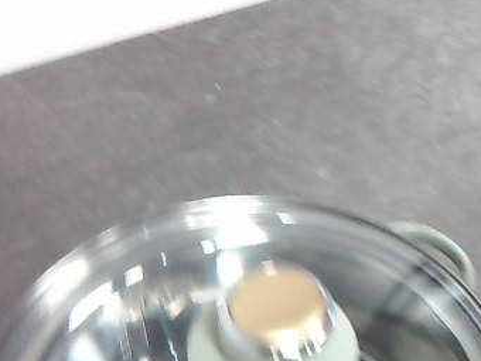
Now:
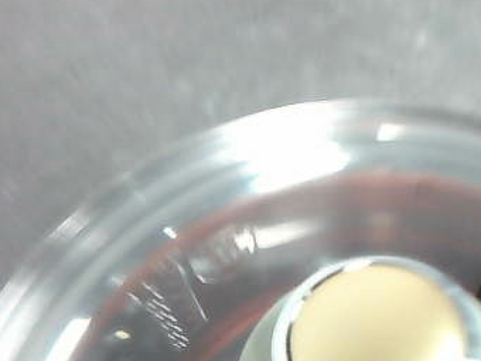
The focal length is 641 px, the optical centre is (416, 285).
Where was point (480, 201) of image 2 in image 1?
[351, 267]
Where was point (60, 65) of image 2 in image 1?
[30, 170]
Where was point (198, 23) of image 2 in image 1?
[147, 148]
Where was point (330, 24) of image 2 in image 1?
[252, 158]
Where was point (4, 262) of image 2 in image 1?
out of view
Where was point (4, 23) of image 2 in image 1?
out of view
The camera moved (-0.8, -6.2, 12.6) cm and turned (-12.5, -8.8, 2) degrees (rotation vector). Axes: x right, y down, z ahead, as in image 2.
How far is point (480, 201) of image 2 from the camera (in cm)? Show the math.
Match in image 1: (351, 267)
Lens distortion: small
Corrected for the turn = (351, 267) rotated by (12.5, 8.8, -2) degrees = (447, 125)
Parallax in y = 125 - 201 = -76 px
Pixels from centre = 125 - 285 = -160 px
Depth = (focal length * move down - pixels from centre * move ahead) / parallax = (641 * (-6.2) - (-160) * 12.6) / (-76) = (-3974.2 - (-2016)) / (-76) = -1958.2 / (-76) = 25.8 cm
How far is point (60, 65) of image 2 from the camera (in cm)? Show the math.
Match in image 1: (30, 170)
Lens distortion: small
Corrected for the turn = (30, 170) rotated by (12.5, 8.8, -2) degrees = (129, 45)
Parallax in x = 129 - 60 = 69 px
Pixels from centre = 129 - 416 = -287 px
Depth = (focal length * move right - pixels from centre * move ahead) / parallax = (641 * (-0.8) - (-287) * 12.6) / 69 = (-512.8 - (-3616.2)) / 69 = 3103.4 / 69 = 45.0 cm
